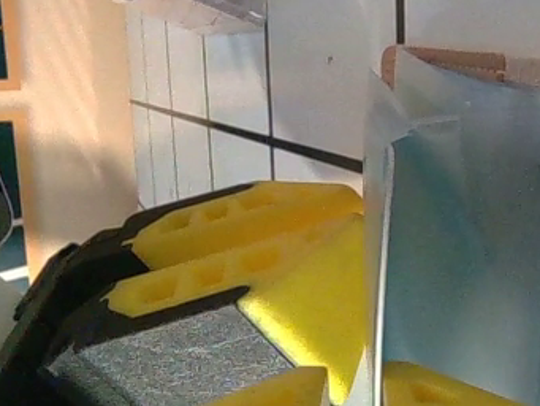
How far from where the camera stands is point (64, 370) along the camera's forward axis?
0.450ft

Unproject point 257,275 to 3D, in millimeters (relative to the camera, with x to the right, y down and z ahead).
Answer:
(-2, 15, 138)

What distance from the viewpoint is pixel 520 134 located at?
100 millimetres

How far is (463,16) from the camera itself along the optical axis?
5.01 inches

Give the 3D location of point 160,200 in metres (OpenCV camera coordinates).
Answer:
(-0.087, -0.003, 0.521)

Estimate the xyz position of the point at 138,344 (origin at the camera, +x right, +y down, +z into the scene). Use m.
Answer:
(-0.026, 0.028, 0.130)

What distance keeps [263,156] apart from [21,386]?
0.473 ft

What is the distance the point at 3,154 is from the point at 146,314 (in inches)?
23.78

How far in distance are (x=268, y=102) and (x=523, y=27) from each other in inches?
5.78

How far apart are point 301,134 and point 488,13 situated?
4.22 inches

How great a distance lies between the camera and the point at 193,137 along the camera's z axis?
38.2 cm

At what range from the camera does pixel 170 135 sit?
1.485 ft

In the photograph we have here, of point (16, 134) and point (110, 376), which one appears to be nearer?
point (110, 376)

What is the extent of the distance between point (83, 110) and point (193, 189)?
13.65 inches

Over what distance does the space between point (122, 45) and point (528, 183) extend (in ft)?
2.14

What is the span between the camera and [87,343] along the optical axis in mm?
133

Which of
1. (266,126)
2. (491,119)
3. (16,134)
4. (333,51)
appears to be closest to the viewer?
(491,119)

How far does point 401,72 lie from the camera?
0.14m

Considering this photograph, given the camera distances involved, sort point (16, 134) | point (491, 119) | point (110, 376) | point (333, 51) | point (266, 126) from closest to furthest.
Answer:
point (491, 119) → point (110, 376) → point (333, 51) → point (266, 126) → point (16, 134)

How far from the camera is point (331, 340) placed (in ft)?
0.45

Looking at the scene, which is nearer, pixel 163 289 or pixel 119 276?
pixel 163 289

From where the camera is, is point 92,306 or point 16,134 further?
point 16,134

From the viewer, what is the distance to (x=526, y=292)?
0.331 ft
